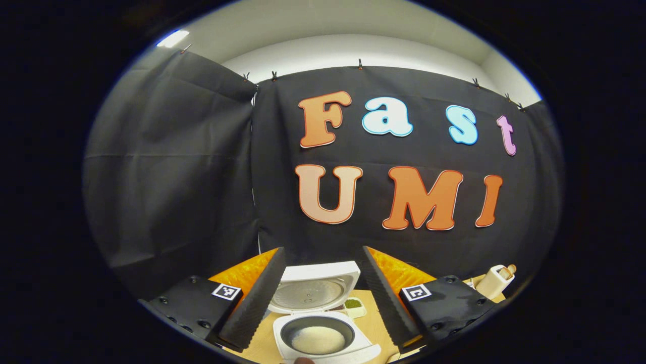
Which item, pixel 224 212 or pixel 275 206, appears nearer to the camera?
pixel 224 212

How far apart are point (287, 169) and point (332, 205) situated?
0.318m

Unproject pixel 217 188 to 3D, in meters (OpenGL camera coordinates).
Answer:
(-0.480, -0.032, -0.618)

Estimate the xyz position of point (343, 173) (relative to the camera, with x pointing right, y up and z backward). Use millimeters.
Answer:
(90, 45, -717)

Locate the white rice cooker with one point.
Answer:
(362, 339)

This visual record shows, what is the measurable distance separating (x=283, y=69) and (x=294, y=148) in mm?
733

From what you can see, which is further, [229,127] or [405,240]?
[229,127]

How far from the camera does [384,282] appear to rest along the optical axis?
82 millimetres

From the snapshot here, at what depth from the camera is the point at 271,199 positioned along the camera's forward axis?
0.833m

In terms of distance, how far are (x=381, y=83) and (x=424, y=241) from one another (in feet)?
2.991

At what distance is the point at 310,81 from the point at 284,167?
0.615 metres

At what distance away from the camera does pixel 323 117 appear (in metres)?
0.753

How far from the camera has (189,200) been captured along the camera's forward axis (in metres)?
0.469

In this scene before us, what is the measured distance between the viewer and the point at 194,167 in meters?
0.507

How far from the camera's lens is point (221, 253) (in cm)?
57.5

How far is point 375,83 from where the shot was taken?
0.672 metres

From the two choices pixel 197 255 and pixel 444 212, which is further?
pixel 444 212

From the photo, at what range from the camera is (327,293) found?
29.0 centimetres
